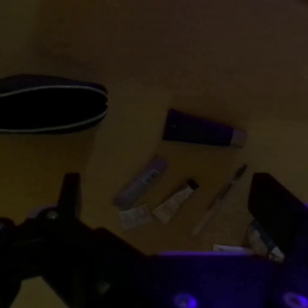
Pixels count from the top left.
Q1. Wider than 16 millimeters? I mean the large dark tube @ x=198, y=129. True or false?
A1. True.

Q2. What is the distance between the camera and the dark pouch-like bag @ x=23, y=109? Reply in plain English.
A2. From where the picture was taken, the dark pouch-like bag @ x=23, y=109 is about 32.5 centimeters away.

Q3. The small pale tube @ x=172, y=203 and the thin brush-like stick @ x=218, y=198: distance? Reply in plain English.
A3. The real-world distance between the small pale tube @ x=172, y=203 and the thin brush-like stick @ x=218, y=198 is approximately 7.6 centimeters.

